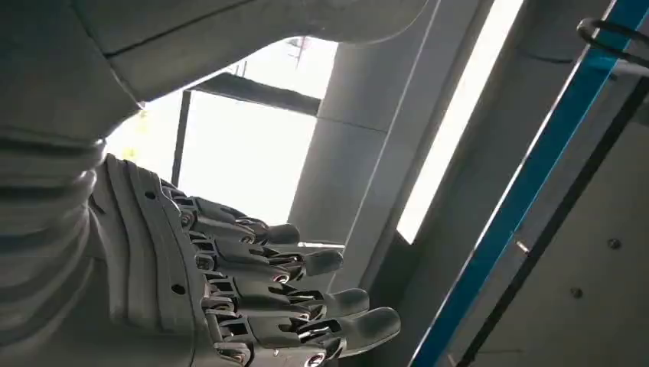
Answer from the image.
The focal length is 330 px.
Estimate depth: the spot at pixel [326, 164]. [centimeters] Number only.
260.8
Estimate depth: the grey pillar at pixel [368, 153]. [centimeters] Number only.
264.9
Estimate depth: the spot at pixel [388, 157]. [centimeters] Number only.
267.9
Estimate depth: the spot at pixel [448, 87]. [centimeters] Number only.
252.4
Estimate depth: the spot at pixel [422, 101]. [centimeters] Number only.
252.8
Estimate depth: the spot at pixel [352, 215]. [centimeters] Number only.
287.2
